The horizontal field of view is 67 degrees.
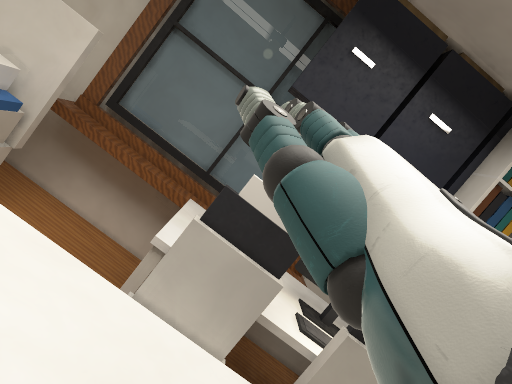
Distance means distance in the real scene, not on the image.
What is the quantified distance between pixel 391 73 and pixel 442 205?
2.790m

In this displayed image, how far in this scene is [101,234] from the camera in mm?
3078

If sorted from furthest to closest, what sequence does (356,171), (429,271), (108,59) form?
(108,59) → (356,171) → (429,271)

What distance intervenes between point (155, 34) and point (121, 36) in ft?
0.844

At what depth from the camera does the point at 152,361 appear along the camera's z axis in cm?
59.6

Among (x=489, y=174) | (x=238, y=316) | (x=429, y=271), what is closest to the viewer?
(x=429, y=271)

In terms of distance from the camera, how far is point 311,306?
7.737 feet

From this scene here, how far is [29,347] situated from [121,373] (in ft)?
0.414

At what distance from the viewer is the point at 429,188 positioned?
4.14 inches

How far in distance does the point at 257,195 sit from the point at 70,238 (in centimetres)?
180.8

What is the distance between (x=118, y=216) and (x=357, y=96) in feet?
6.716

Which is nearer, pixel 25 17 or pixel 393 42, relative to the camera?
pixel 25 17

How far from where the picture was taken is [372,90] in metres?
2.633

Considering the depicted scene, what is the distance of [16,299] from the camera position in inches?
20.29

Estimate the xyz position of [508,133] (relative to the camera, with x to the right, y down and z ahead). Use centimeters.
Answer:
(175.2, -40.6, 267.8)

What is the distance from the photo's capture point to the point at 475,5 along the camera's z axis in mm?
2181

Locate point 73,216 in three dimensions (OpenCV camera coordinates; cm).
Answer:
(-142.6, 19.1, 301.6)

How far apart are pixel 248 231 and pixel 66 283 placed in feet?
3.088

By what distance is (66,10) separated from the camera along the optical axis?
216.0 cm

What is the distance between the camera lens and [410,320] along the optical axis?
7.5cm

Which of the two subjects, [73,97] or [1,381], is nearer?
[1,381]

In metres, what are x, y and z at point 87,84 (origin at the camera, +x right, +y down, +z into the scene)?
(-1.295, -0.826, 2.968)

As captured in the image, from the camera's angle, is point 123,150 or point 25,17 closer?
point 25,17
